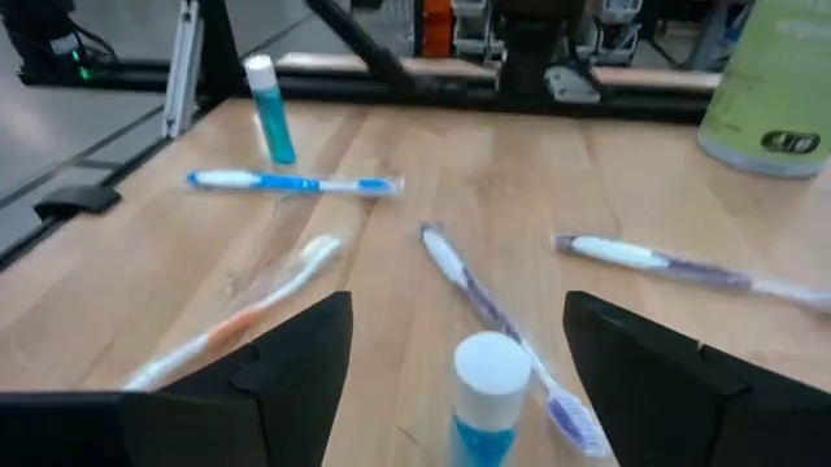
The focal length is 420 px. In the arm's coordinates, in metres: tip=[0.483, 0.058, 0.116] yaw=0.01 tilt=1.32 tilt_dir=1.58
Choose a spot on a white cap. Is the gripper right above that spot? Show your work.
White cap: at (491, 362)
Going straight down, the gripper lands at: (453, 368)
Error right in the image ~ 0.011 m
Error up in the image ~ 0.001 m
Image right, in the arm's axes = (cos(yaw), sin(yaw)) = (cos(0.01), sin(0.01)) = (1.000, 0.010)
Image up, in the arm's axes = (-sin(yaw), cos(yaw)) = (-0.010, 1.000)
Move = error right * image right + error up * image up = 0.011 * (1.000, 0.010) + 0.001 * (-0.010, 1.000) = (0.011, 0.001) m
New position = tip + move = (0.483, 0.058) + (0.011, 0.001) = (0.494, 0.059) m
Length of the move = sqrt(0.011**2 + 0.001**2) = 0.011 m
Lined up (within 0.02 m)? 0.011 < 0.02, so yes
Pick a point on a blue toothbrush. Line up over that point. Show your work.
Blue toothbrush: at (229, 179)
Going straight down, the gripper lands at: (453, 368)
Error right in the image ~ -0.172 m
Error up in the image ~ 0.241 m
Image right, in the arm's axes = (cos(yaw), sin(yaw)) = (cos(0.01), sin(0.01)) = (1.000, 0.010)
Image up, in the arm's axes = (-sin(yaw), cos(yaw)) = (-0.010, 1.000)
Move = error right * image right + error up * image up = -0.172 * (1.000, 0.010) + 0.241 * (-0.010, 1.000) = (-0.174, 0.239) m
New position = tip + move = (0.483, 0.058) + (-0.174, 0.239) = (0.309, 0.297) m
Length of the move = sqrt((-0.174)**2 + 0.239**2) = 0.296 m
Lined up before moving (within 0.02 m)? 0.296 >= 0.02, so no
